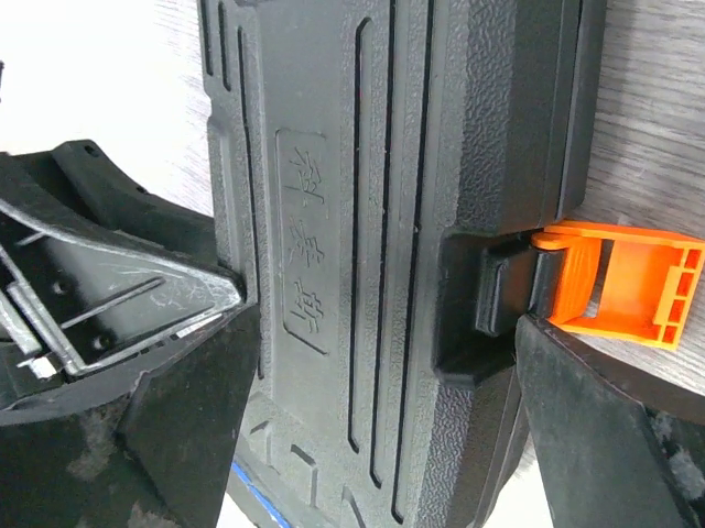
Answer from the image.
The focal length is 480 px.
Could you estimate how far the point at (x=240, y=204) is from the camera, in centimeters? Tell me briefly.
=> The point at (x=240, y=204) sits 20 centimeters from the camera.
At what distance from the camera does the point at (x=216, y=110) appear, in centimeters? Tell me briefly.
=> The camera is separated from the point at (x=216, y=110) by 19 centimeters.
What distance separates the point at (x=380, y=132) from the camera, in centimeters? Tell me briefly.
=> The range from the camera to the point at (x=380, y=132) is 14 centimeters.
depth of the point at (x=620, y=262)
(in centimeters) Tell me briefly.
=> In this image, the depth of the point at (x=620, y=262) is roughly 15 centimeters.
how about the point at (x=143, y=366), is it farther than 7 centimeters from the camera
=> Yes
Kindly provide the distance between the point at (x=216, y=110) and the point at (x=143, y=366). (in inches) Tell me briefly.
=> The real-world distance between the point at (x=216, y=110) and the point at (x=143, y=366) is approximately 5 inches.
